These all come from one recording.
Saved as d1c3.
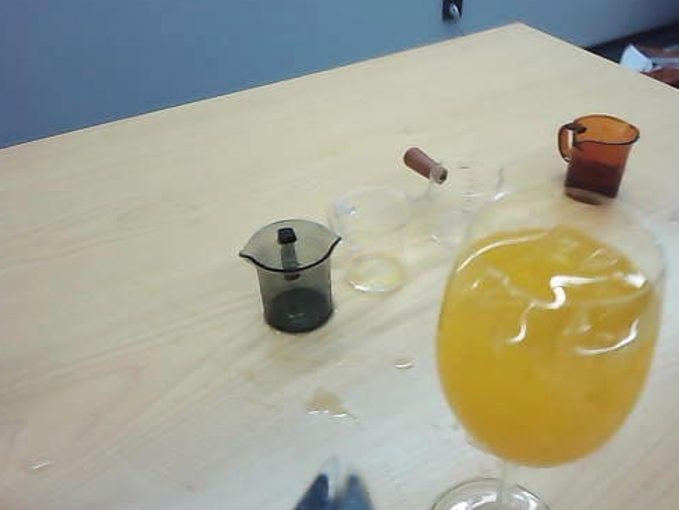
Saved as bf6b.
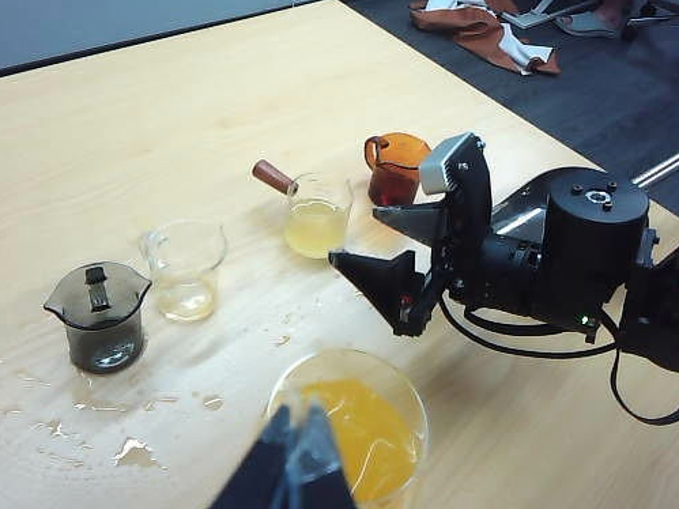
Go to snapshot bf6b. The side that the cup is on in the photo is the left.
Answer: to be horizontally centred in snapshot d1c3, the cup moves left.
